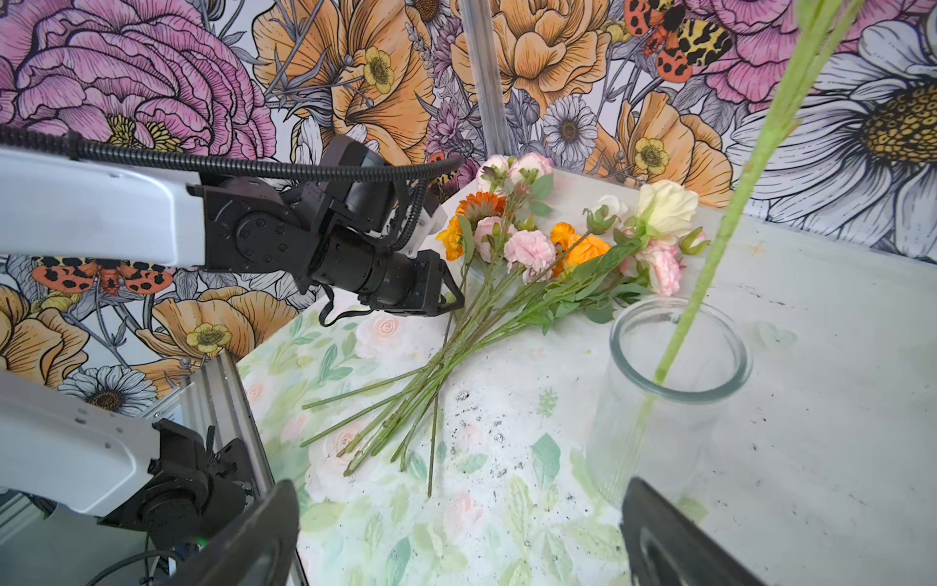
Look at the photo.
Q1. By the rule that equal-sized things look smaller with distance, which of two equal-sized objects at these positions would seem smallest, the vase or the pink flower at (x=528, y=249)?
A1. the pink flower

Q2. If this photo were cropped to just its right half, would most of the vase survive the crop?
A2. yes

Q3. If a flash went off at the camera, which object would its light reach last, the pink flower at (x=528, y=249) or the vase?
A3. the pink flower

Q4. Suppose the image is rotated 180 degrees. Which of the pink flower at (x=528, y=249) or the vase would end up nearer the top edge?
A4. the vase

